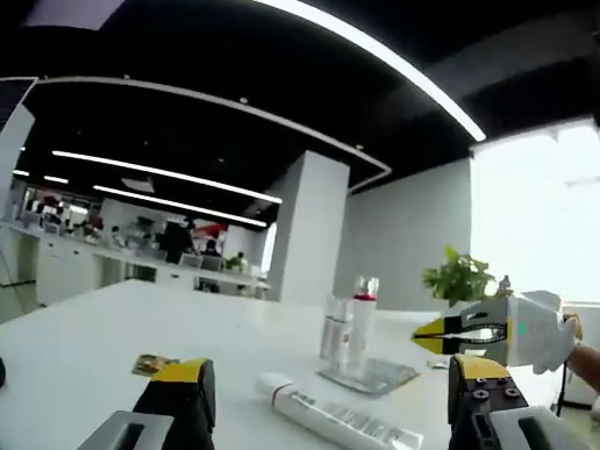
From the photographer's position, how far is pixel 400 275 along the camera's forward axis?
2.938 meters

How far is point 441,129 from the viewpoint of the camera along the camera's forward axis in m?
2.415

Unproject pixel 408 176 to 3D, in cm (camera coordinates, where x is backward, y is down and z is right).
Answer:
(-324.8, -72.5, 153.1)

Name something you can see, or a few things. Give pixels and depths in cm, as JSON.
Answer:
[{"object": "silver tray", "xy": [368, 376], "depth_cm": 33.2}]

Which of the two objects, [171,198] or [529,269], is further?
[171,198]

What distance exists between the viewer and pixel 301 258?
3018mm

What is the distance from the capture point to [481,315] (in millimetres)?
216

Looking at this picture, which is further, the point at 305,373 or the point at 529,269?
the point at 529,269

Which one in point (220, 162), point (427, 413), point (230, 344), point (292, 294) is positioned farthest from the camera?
point (220, 162)

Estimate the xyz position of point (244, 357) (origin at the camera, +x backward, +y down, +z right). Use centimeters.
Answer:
(-36.2, 21.6, -9.7)

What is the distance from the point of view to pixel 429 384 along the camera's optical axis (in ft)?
0.964

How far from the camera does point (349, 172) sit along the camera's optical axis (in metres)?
3.862

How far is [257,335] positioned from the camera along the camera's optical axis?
1.694ft

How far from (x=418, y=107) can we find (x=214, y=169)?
3.491m

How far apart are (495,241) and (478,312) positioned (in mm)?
2344

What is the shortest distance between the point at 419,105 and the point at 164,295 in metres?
2.697

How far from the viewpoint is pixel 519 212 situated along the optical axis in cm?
165.7

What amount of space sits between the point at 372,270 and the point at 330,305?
321.2 centimetres
